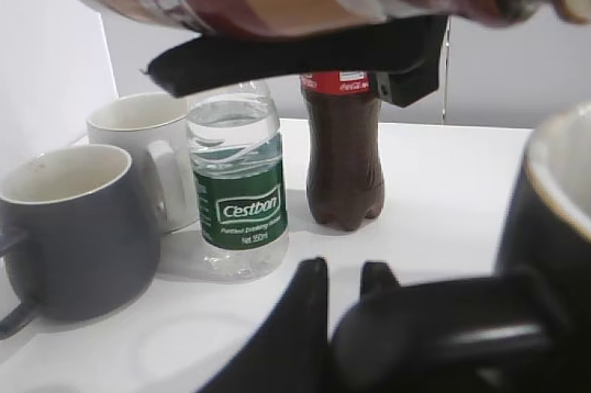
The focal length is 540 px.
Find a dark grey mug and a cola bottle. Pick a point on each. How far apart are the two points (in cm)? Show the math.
Dark grey mug: pixel (74, 232), depth ~ 30.9 cm
Cola bottle: pixel (343, 149), depth ~ 39.4 cm
Gap across the image ~ 16.2 cm
Depth gap = 39.4 - 30.9 = 8.5 cm
Straight-line distance = sqrt(gap across the image**2 + depth gap**2) = sqrt(16.2**2 + 8.5**2) = 18.3 cm
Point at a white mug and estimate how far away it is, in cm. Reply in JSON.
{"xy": [144, 145], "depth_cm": 38.6}
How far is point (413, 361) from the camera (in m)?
0.066
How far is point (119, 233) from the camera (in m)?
0.328
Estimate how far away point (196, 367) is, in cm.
29.9
